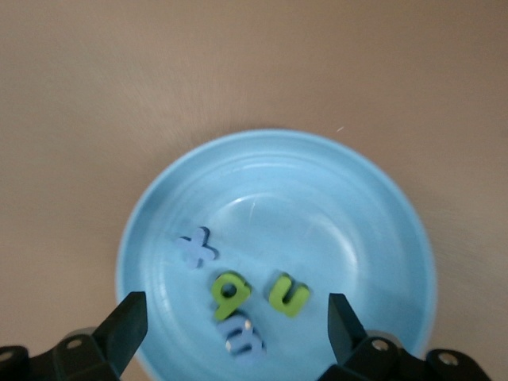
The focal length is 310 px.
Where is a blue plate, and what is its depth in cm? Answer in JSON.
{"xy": [333, 206], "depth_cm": 20.2}
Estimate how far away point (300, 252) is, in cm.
21.0
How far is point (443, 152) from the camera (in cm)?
20.5
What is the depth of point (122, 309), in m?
0.13
